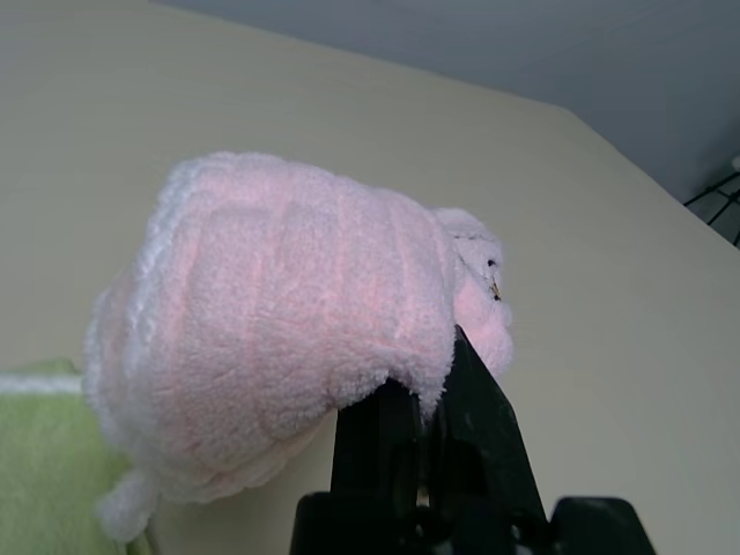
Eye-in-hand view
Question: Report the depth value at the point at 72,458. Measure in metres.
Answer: Around 0.179 m

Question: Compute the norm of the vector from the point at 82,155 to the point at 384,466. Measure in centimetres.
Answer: Around 43.2 cm

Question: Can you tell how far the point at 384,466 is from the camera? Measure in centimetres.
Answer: Around 7.1 cm

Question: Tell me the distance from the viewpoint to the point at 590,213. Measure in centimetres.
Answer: Around 64.5 cm

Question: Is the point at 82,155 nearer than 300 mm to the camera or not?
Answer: Nope

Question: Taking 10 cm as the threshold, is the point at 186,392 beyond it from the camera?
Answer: Nope

